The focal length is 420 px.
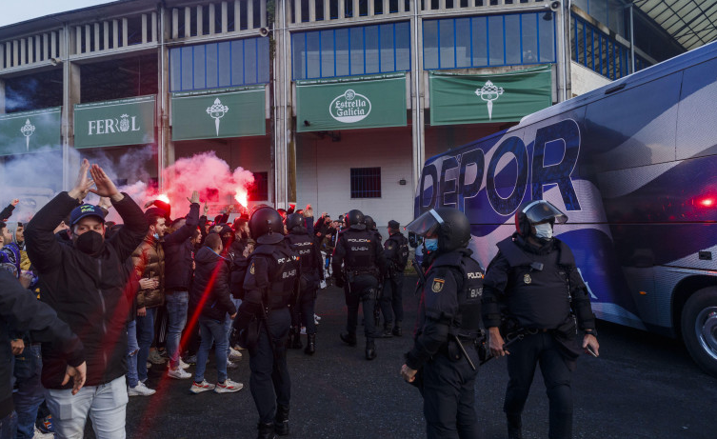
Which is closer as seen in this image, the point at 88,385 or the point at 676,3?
the point at 88,385

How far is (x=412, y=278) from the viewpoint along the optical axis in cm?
1380

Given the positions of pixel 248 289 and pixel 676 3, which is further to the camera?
pixel 676 3

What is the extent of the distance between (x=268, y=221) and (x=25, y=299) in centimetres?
202

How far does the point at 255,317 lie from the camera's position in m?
3.60

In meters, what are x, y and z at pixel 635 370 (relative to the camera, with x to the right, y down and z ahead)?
(3.36, 1.84, 5.15)

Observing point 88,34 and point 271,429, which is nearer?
point 271,429

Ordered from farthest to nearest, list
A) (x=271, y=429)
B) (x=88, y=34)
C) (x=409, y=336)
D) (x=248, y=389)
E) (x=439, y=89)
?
(x=88, y=34)
(x=439, y=89)
(x=409, y=336)
(x=248, y=389)
(x=271, y=429)

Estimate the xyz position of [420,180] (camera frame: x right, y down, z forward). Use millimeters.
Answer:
(1782, -1122, 12203)

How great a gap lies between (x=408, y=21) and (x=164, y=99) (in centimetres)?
1138

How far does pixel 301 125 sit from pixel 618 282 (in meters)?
14.0

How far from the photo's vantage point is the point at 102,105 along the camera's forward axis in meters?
19.9

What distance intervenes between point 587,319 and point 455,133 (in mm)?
17050

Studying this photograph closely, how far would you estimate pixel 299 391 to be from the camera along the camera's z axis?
4711mm

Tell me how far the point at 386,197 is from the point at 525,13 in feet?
30.8

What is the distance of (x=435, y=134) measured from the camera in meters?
19.6

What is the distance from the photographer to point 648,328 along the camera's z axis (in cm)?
565

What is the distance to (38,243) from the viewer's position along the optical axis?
7.64ft

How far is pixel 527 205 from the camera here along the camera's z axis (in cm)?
342

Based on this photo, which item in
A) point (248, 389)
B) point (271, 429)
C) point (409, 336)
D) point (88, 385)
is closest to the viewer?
point (88, 385)

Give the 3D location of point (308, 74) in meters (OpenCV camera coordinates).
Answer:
(-2.16, -6.20, 18.19)

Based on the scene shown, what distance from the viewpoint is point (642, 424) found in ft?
12.4

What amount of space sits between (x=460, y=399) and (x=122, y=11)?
2353 centimetres
